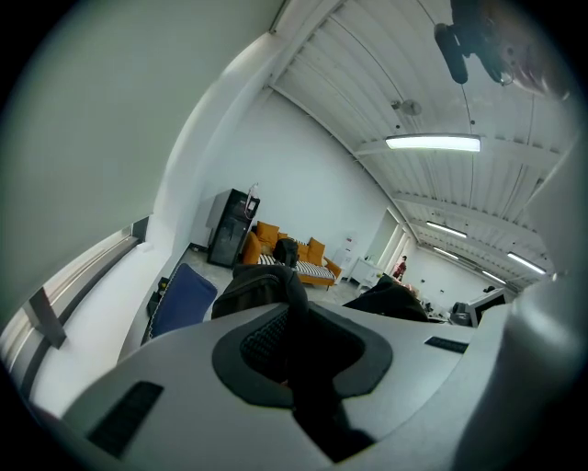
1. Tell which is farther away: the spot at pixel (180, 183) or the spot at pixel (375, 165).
spot at pixel (375, 165)
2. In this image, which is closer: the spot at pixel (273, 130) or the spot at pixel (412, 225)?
spot at pixel (273, 130)
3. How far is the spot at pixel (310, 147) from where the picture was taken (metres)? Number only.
2.06
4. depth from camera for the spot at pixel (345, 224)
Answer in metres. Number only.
2.92
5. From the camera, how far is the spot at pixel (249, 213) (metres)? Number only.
1.68
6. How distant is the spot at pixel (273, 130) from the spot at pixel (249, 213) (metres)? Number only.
1.29
